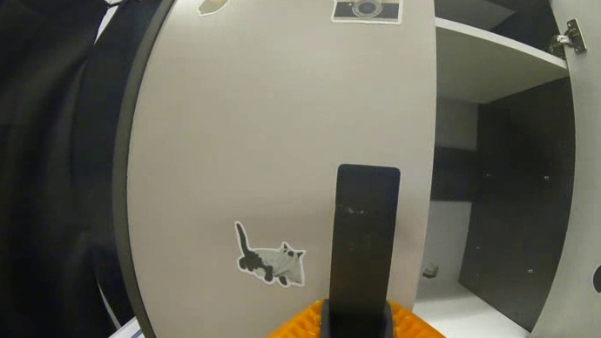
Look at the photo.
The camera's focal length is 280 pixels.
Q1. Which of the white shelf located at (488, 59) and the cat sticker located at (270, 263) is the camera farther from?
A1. white shelf

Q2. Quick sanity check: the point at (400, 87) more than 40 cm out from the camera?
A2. No

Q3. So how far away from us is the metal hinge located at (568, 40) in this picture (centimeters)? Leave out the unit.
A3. 19.2

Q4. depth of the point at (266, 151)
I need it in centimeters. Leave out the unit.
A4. 20.9

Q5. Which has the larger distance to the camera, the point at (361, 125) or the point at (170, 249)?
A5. point at (170, 249)

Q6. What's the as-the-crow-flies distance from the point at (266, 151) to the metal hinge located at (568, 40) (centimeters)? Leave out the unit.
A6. 39.8

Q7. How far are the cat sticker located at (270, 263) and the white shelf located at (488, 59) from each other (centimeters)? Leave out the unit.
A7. 36.6

